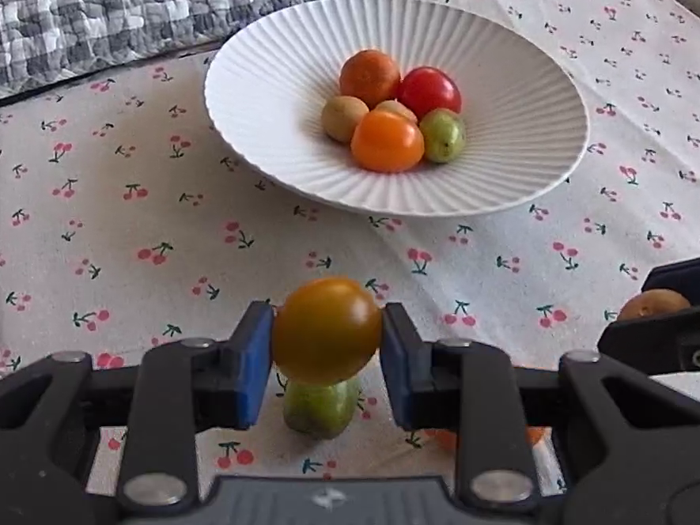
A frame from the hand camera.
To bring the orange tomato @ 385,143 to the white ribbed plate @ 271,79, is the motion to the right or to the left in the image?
left
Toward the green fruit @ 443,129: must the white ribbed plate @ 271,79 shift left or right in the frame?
right
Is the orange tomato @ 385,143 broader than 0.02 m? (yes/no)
Yes.
